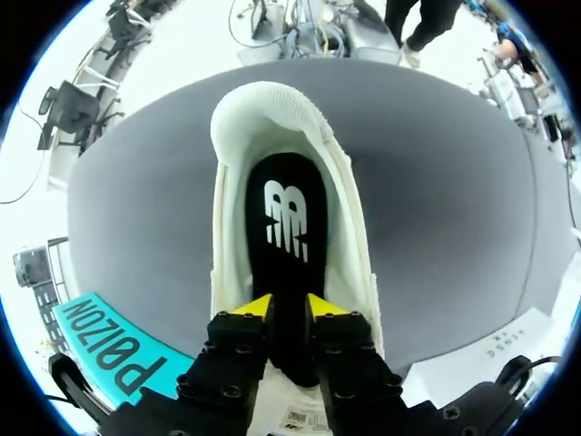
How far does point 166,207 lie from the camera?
19.8cm

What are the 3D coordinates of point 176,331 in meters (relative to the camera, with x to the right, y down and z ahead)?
(-0.172, 0.162, 0.214)

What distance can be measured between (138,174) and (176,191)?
94 millimetres

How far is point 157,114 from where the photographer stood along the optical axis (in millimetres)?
195

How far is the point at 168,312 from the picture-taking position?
212 mm

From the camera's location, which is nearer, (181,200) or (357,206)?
(357,206)

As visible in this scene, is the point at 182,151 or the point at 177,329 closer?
the point at 182,151

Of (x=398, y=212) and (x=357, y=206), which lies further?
(x=398, y=212)

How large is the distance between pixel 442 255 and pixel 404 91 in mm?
181

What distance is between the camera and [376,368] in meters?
0.055

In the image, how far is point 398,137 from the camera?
5.99 inches

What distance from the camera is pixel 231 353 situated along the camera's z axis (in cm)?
6.5

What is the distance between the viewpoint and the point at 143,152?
7.95 inches

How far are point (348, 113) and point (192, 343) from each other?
1.144 ft

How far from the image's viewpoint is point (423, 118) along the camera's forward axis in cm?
14.5

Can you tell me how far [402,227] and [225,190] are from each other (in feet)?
0.503

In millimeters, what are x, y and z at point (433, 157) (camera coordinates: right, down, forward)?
(143, -67, 147)

